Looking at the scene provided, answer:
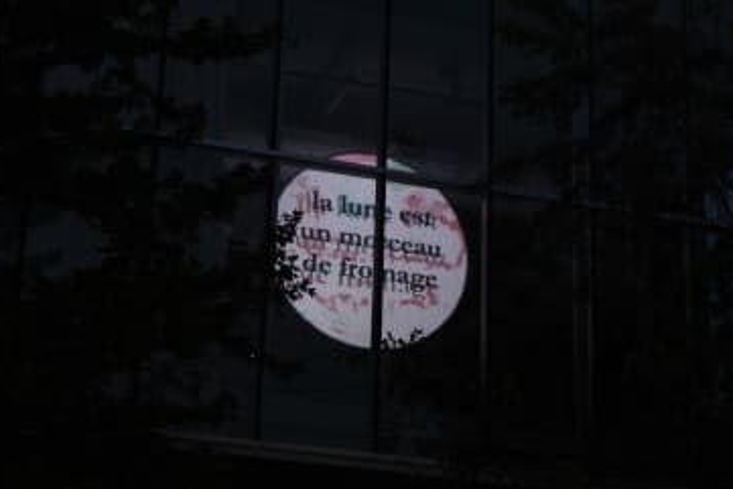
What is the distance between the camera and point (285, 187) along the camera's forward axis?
60.9 ft

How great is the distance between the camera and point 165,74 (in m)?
18.6

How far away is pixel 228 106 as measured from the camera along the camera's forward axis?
61.5 feet

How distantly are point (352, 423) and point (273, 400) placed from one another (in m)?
0.90

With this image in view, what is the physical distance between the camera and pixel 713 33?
20992 millimetres

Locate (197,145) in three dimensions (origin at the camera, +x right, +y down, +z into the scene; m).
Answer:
(-1.87, -1.10, 18.45)

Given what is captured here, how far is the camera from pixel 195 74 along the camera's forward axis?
1868cm

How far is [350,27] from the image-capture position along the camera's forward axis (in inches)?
767

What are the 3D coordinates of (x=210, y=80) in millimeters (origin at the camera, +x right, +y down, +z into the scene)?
(-1763, -1857, 18768)

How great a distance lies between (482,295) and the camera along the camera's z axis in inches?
743

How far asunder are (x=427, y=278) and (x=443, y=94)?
2.32 metres

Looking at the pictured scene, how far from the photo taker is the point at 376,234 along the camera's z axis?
61.6 ft

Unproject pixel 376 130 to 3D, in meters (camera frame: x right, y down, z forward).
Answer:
(0.12, -1.31, 19.12)

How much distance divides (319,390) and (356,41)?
4.28m

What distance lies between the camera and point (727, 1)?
69.5ft

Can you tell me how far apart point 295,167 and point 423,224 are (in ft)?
5.34

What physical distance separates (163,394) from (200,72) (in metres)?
3.96

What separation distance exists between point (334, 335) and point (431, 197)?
2.15 m
